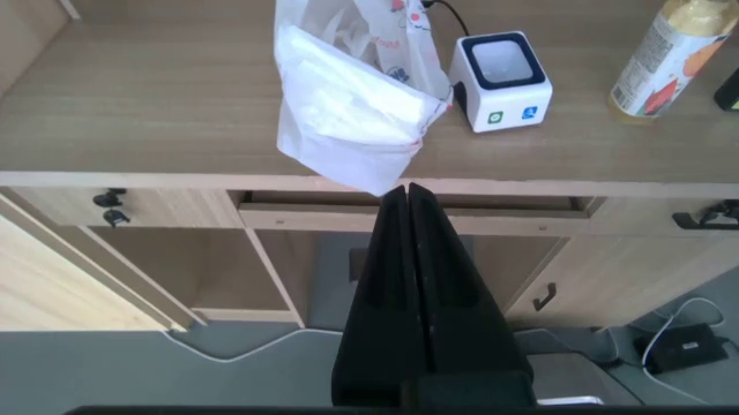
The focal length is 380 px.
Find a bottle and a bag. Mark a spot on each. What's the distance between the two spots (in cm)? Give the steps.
Bottle: at (694, 23), depth ≈ 40.9 cm
Bag: at (360, 111), depth ≈ 35.9 cm
Difference in the image plane ≈ 38.6 cm
Depth difference = 40.9 - 35.9 = 5.0 cm
Distance = sqrt(difference in the image plane^2 + depth difference^2) = sqrt(38.6^2 + 5.0^2) = 38.9 cm
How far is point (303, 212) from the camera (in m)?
0.550
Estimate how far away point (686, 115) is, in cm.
49.3
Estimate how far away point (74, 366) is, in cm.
100.7
